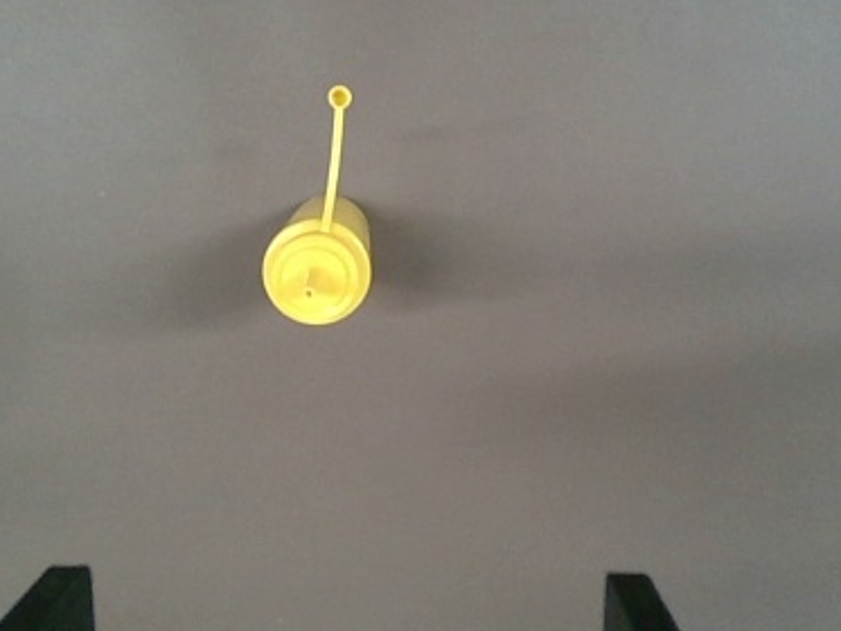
As shown by the wrist cam, the gripper reaches the yellow bottle in aim by moving up.
Laterally, the yellow bottle lies away from the gripper tips by 3 cm to the left.
Only counting the approach direction, the yellow bottle is forward of the fingertip plane by 22 cm.
